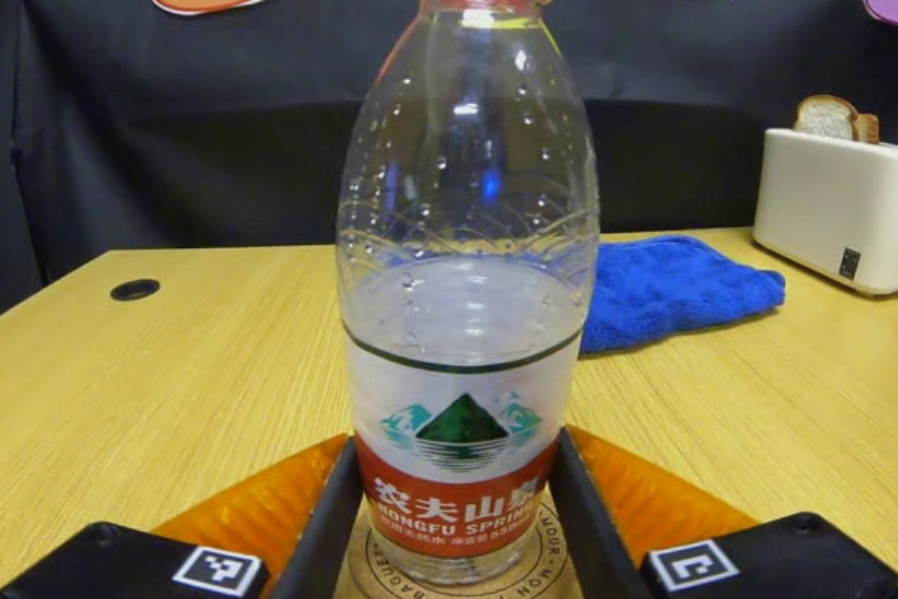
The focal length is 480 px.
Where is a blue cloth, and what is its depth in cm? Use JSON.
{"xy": [668, 289], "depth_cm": 32.3}
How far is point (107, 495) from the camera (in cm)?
14.4
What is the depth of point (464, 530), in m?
0.111
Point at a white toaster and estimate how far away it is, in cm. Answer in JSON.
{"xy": [849, 194], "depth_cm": 33.0}
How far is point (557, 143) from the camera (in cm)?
9.0
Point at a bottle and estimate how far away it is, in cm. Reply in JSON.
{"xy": [468, 194], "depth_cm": 8.7}
